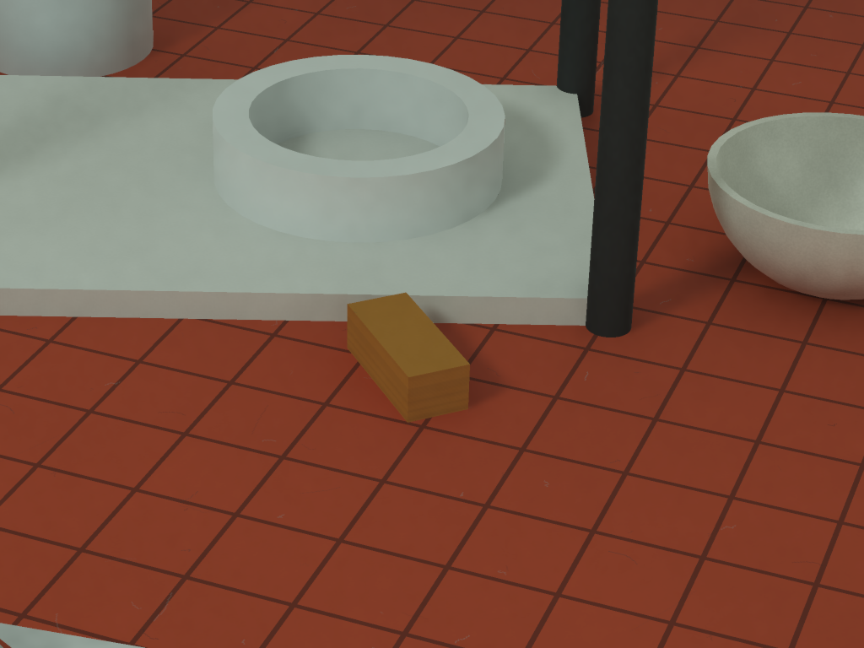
1. How far away from the viewer does the block at [407, 357] sit (centimetres)?
Around 66.0 cm.
2. how about the spot at pixel [395, 92], is it farther than 40 cm from the camera
Yes.
3. If I'm looking through this camera, how far away is the spot at pixel [240, 280] (centimetres)?
Around 71.0 cm.
4. Would the spot at pixel [337, 515] be more than 30 cm from the camera in this shot?
Yes.
5. Is the spot at pixel [76, 60] nearer to the camera than the spot at pixel [364, 328], or the other way round?
The spot at pixel [364, 328].
6. How far is it from the spot at pixel [386, 27] over to the spot at pixel [369, 409] (centimetres)?
Around 29.7 cm.
7. Would you say the spot at pixel [386, 27] is behind the spot at pixel [369, 409], depth-wise, from the camera's view?
Yes.
